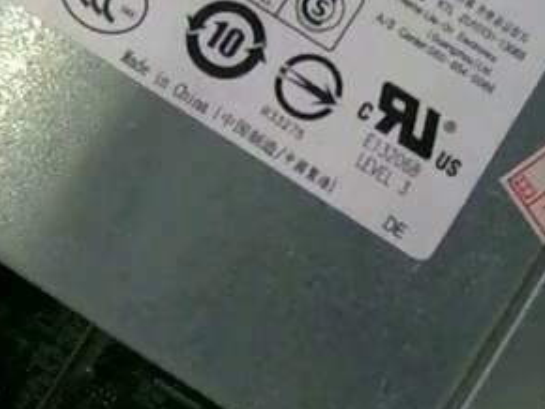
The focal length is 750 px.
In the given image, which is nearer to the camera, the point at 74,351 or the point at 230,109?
the point at 230,109

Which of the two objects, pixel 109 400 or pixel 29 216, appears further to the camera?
pixel 109 400

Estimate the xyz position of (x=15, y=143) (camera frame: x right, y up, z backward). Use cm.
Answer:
(-2.2, 0.5, -6.4)

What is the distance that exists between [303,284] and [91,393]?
0.154 meters

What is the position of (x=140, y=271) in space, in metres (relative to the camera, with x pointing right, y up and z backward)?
(-0.011, -0.006, -0.064)

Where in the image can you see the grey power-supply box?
[245,100]

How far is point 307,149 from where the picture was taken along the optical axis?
65mm

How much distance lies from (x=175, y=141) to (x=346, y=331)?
0.072 ft

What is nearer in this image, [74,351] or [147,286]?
[147,286]

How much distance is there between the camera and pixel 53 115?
0.209 ft

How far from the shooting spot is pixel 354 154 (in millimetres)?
65

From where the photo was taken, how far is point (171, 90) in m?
0.064

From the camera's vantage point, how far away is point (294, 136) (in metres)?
0.065

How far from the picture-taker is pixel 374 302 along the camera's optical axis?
6.4cm

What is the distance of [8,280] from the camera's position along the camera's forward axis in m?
0.202

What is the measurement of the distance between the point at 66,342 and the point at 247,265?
15.3cm

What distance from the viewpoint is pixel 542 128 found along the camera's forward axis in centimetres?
6.6
